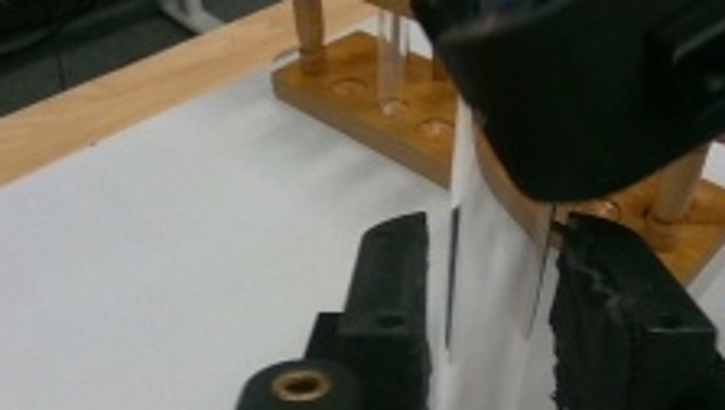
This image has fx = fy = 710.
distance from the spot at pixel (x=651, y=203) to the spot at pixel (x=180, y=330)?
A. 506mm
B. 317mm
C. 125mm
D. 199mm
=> D.
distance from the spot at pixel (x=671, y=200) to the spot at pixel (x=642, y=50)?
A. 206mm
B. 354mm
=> A.
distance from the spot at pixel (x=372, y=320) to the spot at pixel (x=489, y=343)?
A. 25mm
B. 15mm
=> B.
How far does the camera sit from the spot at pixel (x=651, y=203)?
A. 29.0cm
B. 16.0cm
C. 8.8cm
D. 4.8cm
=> A.
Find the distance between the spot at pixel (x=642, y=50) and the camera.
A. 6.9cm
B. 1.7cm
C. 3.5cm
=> A.
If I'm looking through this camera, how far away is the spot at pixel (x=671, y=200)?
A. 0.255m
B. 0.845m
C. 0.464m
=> A.
